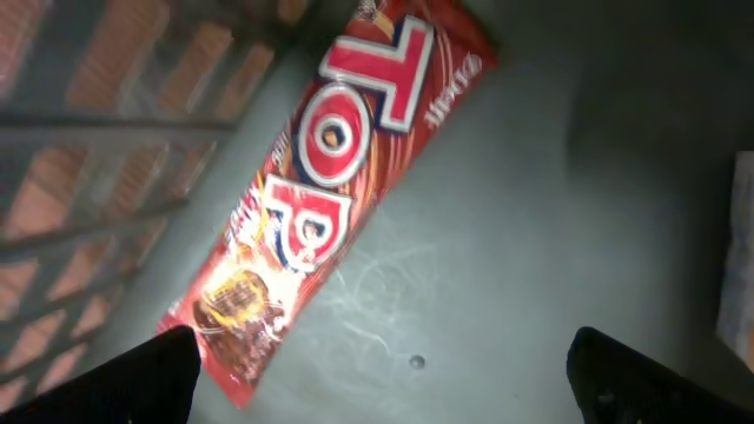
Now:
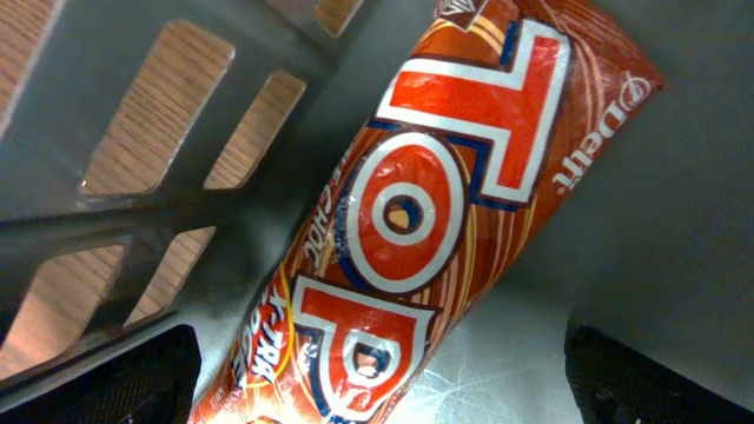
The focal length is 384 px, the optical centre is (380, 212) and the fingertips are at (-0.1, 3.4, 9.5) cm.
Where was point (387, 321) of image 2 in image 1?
[323, 205]
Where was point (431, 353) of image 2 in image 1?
[355, 228]
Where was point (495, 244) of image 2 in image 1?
[389, 157]
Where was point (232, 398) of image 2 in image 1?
[225, 259]
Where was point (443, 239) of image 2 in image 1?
[358, 152]
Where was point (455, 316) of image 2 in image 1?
[366, 203]
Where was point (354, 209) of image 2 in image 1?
[303, 132]
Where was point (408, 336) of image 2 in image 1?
[336, 214]
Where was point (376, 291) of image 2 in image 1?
[316, 185]
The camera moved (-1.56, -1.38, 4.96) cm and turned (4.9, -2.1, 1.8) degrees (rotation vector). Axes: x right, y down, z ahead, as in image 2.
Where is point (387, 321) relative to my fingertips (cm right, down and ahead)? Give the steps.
In image 1: (323, 205)
Lens distortion: small
Without the rotation = (323, 205) rotated by (-4.9, 2.1, -1.8) degrees = (338, 239)
Parallax in y = 239 - 321 = -82 px
Pixels from centre = 239 - 212 = 27 px
Depth = (focal length * move down - pixels from centre * move ahead) / parallax = (384 * (-1.38) - 27 * 4.96) / (-82) = (-529.92 - 133.92) / (-82) = -663.84 / (-82) = 8.1 cm
Right of the camera = (x - centre x) * depth / focal length = (387 - 380) * 8.1 / 384 = 0.1 cm
Down from the camera = (y - centre y) * depth / focal length = (321 - 212) * 8.1 / 384 = 2.3 cm
Offset = (right, down, depth) - fingertips = (0.1, 2.3, 8.1) - (-0.1, 3.4, 9.5) = (0.2, -1.1, -1.4) cm
If I closed now, would that point be between the fingertips? maybe
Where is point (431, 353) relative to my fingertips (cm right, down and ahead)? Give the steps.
In image 1: (355, 228)
Lens distortion: small
Without the rotation = (355, 228) rotated by (-4.9, 2.1, -1.8) degrees = (370, 262)
Parallax in y = 262 - 353 = -91 px
Pixels from centre = 262 - 212 = 50 px
Depth = (focal length * move down - pixels from centre * move ahead) / parallax = (384 * (-1.38) - 50 * 4.96) / (-91) = (-529.92 - 248) / (-91) = -777.92 / (-91) = 8.5 cm
Right of the camera = (x - centre x) * depth / focal length = (431 - 380) * 8.5 / 384 = 1.1 cm
Down from the camera = (y - centre y) * depth / focal length = (353 - 212) * 8.5 / 384 = 3.1 cm
Offset = (right, down, depth) - fingertips = (1.1, 3.1, 8.5) - (-0.1, 3.4, 9.5) = (1.2, -0.3, -1.0) cm
If I closed now, would that point be between the fingertips? yes
